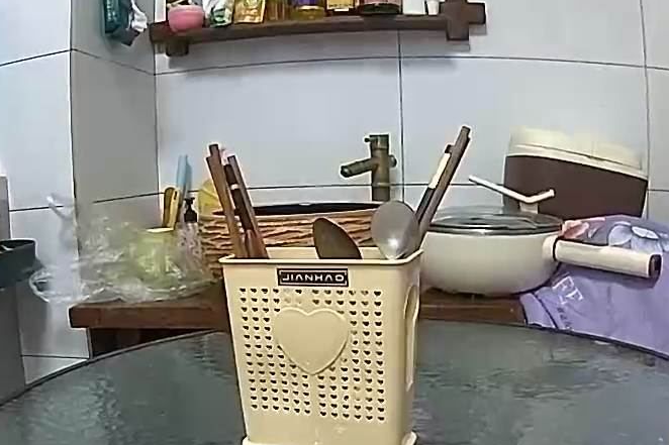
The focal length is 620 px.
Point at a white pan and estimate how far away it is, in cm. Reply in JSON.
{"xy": [469, 251], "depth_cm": 98.3}
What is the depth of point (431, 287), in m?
1.075
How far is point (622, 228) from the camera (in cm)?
94.9
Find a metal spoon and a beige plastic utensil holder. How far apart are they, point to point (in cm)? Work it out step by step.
Metal spoon: pixel (333, 242), depth: about 47.0 cm
Beige plastic utensil holder: pixel (322, 333), depth: about 44.8 cm
Difference in the image plane: about 6.8 cm
Depth difference = 47.0 - 44.8 = 2.2 cm
Total distance = sqrt(difference in the image plane^2 + depth difference^2) = sqrt(6.8^2 + 2.2^2) = 7.1 cm
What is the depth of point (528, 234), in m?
0.972
